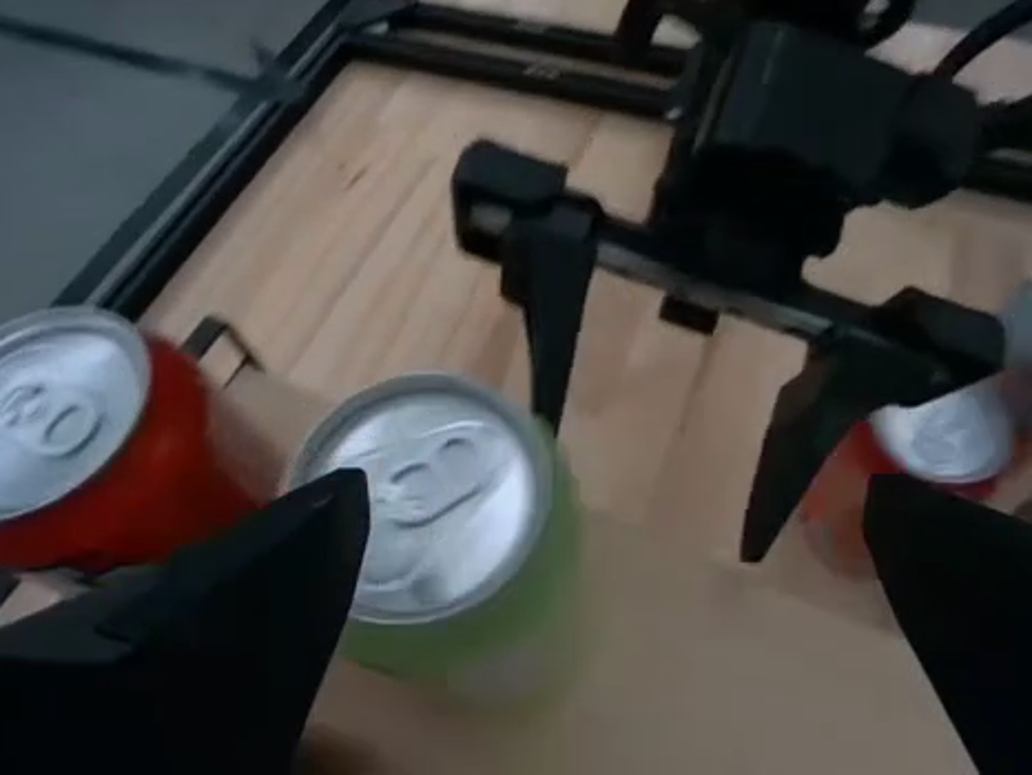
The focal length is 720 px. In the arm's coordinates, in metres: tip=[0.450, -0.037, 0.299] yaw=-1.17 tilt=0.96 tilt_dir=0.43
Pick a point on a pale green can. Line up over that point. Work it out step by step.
Pale green can: at (432, 521)
Going straight down, the gripper lands at: (609, 704)
Error right in the image ≈ -0.035 m
Error up in the image ≈ 0.009 m
Image right, in the arm's axes = (cos(yaw), sin(yaw)) = (cos(-1.17), sin(-1.17)) = (0.390, -0.921)
Image up, in the arm's axes = (-sin(yaw), cos(yaw)) = (0.921, 0.390)
Move = error right × image right + error up × image up = -0.035 × (0.390, -0.921) + 0.009 × (0.921, 0.390) = (-0.005, 0.036) m
Target = tip + move = (0.450, -0.037) + (-0.005, 0.036) = (0.445, -0.001) m
Distance to move = √((-0.005)² + 0.036²) = 0.036 m
Lined up before the move (within 0.02 m)? 0.036 ≥ 0.02, so no
